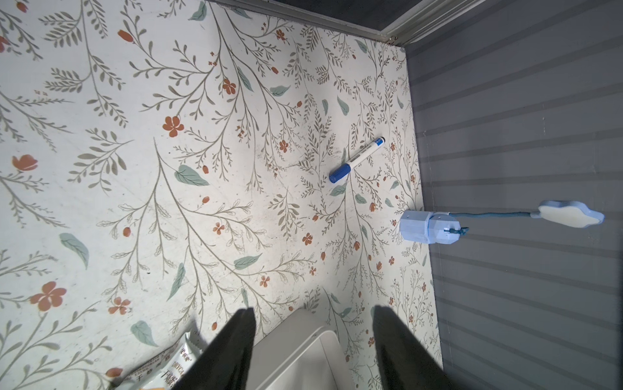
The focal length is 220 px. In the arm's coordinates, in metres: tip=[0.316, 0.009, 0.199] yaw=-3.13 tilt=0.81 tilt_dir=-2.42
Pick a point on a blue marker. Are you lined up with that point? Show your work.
Blue marker: at (342, 171)
Going straight down, the gripper lands at: (207, 248)
Gap right in the image ≈ 0.191 m
Gap up in the image ≈ 0.089 m
Image right, in the arm's axes = (cos(yaw), sin(yaw)) = (cos(-3.13), sin(-3.13)) = (-1.000, -0.012)
Image up, in the arm's axes = (-sin(yaw), cos(yaw)) = (0.012, -1.000)
Move = gap right × image right + gap up × image up = 0.191 × (-1.000, -0.012) + 0.089 × (0.012, -1.000) = (-0.190, -0.091) m
Goal = tip + move = (0.316, 0.009) + (-0.190, -0.091) = (0.126, -0.082) m
Length of the move = √((-0.190)² + (-0.091)²) = 0.211 m
Lined up (within 0.02 m)? 0.211 ≥ 0.02, so no
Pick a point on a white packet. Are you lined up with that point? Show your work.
White packet: at (158, 374)
Going straight down, the gripper lands at: (207, 248)
Gap right in the image ≈ -0.043 m
Gap up in the image ≈ -0.100 m
Image right, in the arm's axes = (cos(yaw), sin(yaw)) = (cos(-3.13), sin(-3.13)) = (-1.000, -0.012)
Image up, in the arm's axes = (-sin(yaw), cos(yaw)) = (0.012, -1.000)
Move = gap right × image right + gap up × image up = -0.043 × (-1.000, -0.012) + (-0.100) × (0.012, -1.000) = (0.042, 0.101) m
Goal = tip + move = (0.316, 0.009) + (0.042, 0.101) = (0.358, 0.110) m
Length of the move = √(0.042² + 0.101²) = 0.109 m
Lined up (within 0.02 m)? 0.109 ≥ 0.02, so no
